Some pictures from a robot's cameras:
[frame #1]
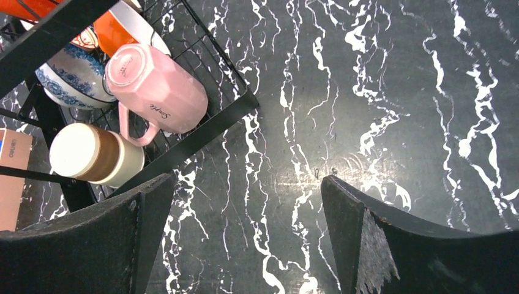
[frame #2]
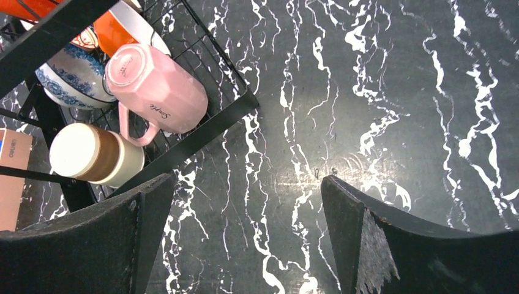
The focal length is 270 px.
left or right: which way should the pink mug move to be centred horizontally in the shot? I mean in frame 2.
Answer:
Right.
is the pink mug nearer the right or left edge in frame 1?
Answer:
Left.
